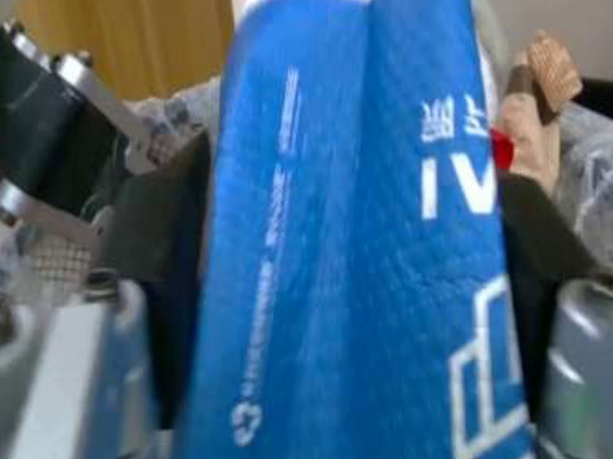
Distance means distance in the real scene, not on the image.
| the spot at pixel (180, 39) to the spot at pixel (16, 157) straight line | 62.9 centimeters |
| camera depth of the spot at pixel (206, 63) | 76.0 centimeters |
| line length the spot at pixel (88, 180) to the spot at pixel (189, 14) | 64.1 centimeters |
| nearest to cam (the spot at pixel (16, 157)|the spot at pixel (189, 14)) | The spot at pixel (16, 157) |
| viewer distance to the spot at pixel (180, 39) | 71.7 centimeters |
